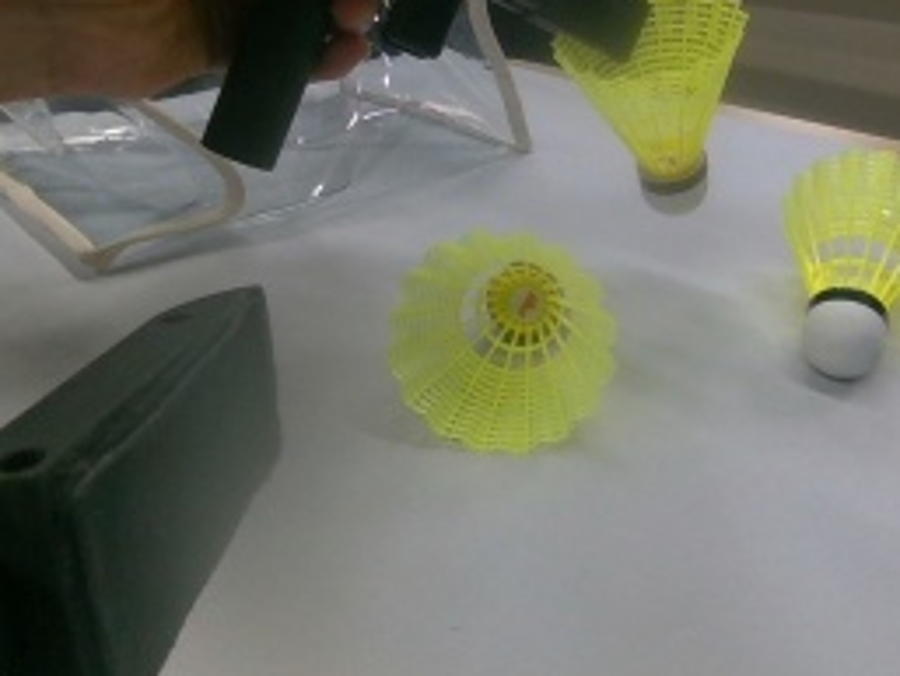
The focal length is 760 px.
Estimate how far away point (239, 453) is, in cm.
7.9
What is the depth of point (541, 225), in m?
0.367
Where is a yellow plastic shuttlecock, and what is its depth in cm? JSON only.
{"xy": [502, 323], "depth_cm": 25.7}
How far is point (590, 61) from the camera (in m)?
0.274
